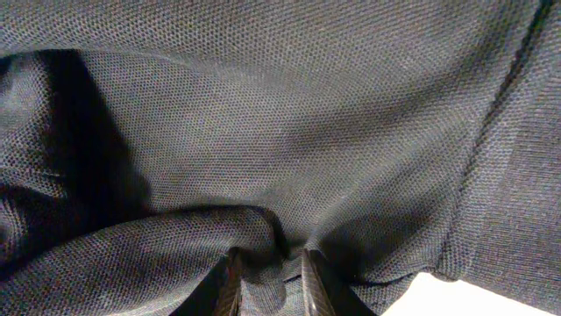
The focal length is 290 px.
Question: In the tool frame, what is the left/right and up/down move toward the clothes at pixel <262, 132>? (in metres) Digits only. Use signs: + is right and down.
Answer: -0.005, -0.040

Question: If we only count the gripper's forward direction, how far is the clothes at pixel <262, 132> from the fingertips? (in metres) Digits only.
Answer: 0.017

